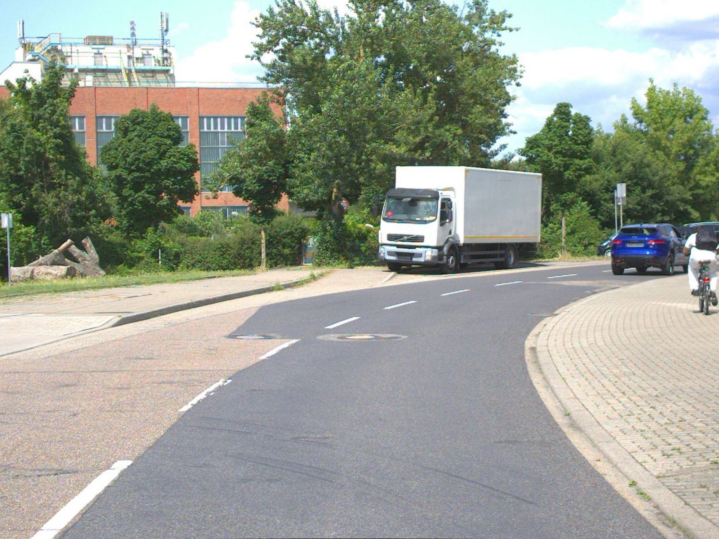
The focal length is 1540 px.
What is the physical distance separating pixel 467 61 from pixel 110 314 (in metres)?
31.4

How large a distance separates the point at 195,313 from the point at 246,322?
2.85 metres

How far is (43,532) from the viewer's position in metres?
8.19

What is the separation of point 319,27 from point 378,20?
7.43 ft

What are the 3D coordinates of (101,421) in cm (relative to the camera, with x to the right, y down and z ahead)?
(-216, 127, 1286)

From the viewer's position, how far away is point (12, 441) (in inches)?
460

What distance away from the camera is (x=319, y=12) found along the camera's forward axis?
55.4 metres

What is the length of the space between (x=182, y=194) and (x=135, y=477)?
61227mm

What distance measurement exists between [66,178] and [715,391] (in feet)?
165

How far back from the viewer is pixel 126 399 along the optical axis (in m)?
14.5

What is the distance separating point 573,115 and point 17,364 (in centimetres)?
5179

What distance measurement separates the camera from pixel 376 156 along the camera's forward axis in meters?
52.7

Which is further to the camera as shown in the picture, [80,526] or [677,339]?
[677,339]

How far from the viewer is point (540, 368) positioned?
18434 millimetres

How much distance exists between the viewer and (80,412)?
13658mm

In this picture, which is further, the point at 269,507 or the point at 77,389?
the point at 77,389

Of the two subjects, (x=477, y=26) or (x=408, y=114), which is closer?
(x=408, y=114)

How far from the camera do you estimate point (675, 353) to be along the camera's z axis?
760 inches

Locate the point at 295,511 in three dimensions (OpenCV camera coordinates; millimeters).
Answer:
(-359, 1353, 8671)

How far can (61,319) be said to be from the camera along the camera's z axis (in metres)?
26.0

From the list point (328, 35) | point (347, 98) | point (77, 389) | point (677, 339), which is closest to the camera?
point (77, 389)

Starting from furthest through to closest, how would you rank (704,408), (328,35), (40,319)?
(328,35) > (40,319) > (704,408)

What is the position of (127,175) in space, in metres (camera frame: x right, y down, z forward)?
(-10.52, -4.23, 69.65)
